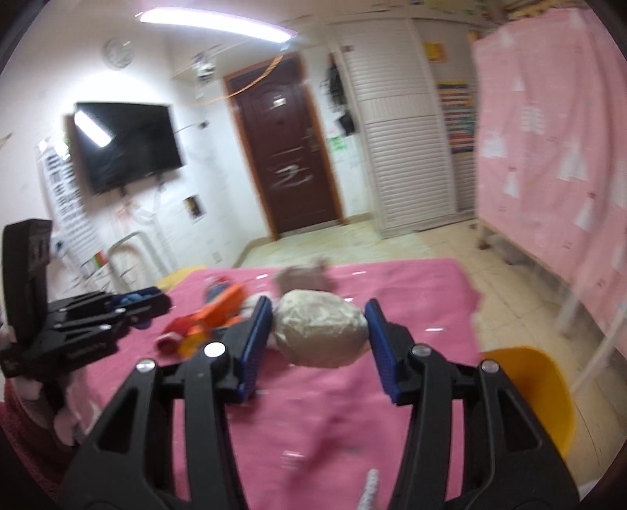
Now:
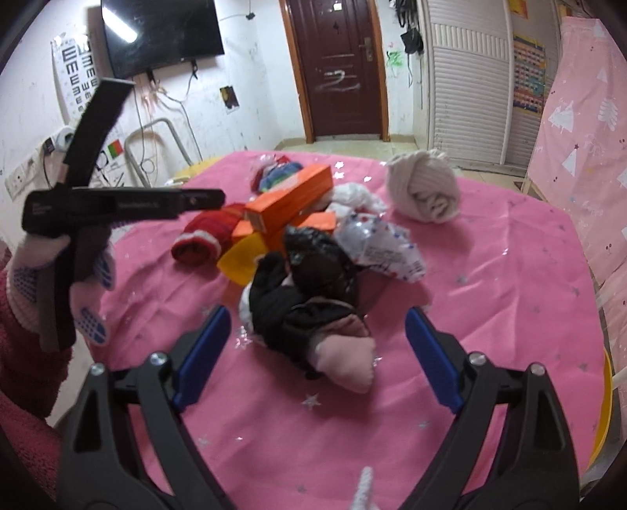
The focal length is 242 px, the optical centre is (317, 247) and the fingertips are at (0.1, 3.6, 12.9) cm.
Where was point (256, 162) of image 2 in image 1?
[206, 281]
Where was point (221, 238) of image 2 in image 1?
[185, 336]
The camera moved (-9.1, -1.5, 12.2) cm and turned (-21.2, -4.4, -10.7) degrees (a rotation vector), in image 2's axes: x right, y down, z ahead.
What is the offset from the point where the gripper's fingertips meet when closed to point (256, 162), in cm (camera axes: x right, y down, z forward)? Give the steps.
Match in image 1: (206, 281)
Lens distortion: too large to triangulate
Depth ~ 29.9 cm
Right of the camera ~ -8.1 cm
Down from the camera ~ -11.2 cm
From the fingertips = (right, down, depth) - fingertips = (-8.1, -11.2, 29.9) - (0.1, 3.6, 12.9) = (-8.2, -14.8, 17.0) cm
If I closed now, would that point be between the fingertips? no
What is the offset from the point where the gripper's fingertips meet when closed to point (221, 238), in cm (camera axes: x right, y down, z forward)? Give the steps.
Match in image 1: (185, 336)
Lens distortion: too large to triangulate
Depth ~ 20.9 cm
Right of the camera ~ -8.8 cm
Down from the camera ~ -0.8 cm
From the fingertips = (right, down, depth) - fingertips = (-8.8, -0.8, 20.9) - (0.1, 3.6, 12.9) = (-8.9, -4.4, 8.0) cm
If I closed now, would that point be between the fingertips? no
